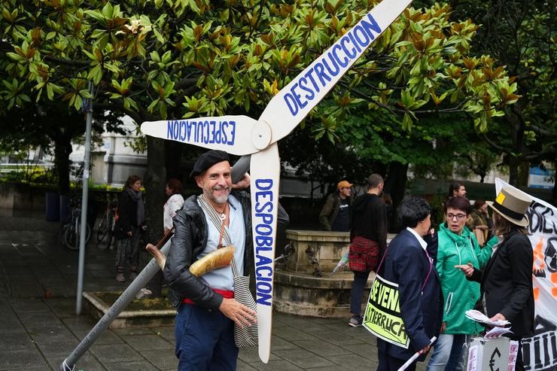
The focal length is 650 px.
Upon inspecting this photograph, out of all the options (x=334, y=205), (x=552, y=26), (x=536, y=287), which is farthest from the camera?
(x=552, y=26)

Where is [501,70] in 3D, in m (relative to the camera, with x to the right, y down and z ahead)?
(2.13, -1.10, 6.25)

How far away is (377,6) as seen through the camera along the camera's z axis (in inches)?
126

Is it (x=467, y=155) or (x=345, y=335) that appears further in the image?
(x=467, y=155)

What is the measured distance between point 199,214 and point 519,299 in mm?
2371

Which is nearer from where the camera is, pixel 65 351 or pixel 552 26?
pixel 65 351

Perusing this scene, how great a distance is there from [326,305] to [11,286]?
462 centimetres

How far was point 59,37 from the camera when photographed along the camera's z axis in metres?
6.43

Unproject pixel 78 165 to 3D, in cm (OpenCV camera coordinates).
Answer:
(-862, -84, 2819)

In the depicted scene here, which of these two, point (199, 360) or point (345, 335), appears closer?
point (199, 360)

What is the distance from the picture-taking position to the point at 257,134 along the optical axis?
11.1 ft

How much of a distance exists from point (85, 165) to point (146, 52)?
2.10m

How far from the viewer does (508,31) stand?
14398 millimetres

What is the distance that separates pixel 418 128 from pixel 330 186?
11.1 meters

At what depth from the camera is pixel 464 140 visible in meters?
16.0

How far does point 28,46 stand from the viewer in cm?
605

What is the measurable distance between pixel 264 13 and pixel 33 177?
757 inches

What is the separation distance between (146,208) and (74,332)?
1830 millimetres

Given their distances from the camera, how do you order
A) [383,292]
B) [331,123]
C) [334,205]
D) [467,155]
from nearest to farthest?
[383,292] < [331,123] < [334,205] < [467,155]

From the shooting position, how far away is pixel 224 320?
385 cm

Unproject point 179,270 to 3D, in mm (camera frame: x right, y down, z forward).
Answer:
(-538, 463, 3555)

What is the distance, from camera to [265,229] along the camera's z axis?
10.9 ft

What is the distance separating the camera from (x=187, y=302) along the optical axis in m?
3.82
